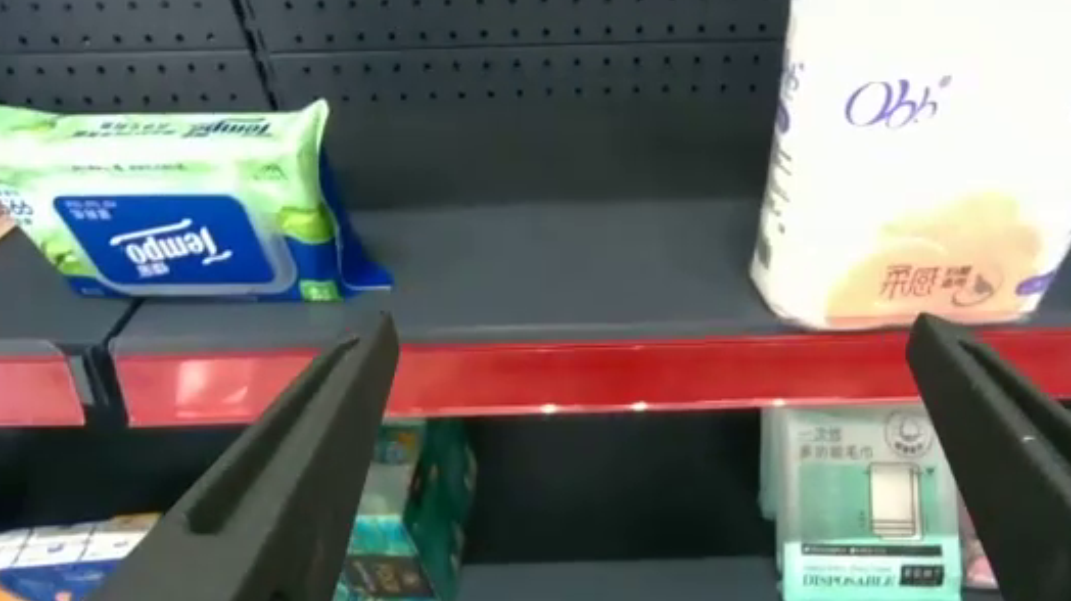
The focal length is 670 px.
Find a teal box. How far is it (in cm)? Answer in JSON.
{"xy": [409, 536], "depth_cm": 52.3}
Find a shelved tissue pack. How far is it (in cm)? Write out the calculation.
Location: (172, 205)
Edges: (171, 294), (172, 114)
Apparent span = sqrt((172 - 171)^2 + (294 - 114)^2) = 180 px
Physical span: about 9.4 cm
Distance from the camera = focal length * physical span / apparent span = 670 * 9.4 / 180 = 35.0 cm
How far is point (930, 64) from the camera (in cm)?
25.9
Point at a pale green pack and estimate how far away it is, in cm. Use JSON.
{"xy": [867, 487], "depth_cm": 64.5}
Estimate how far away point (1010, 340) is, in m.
0.350
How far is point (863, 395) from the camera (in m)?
0.359
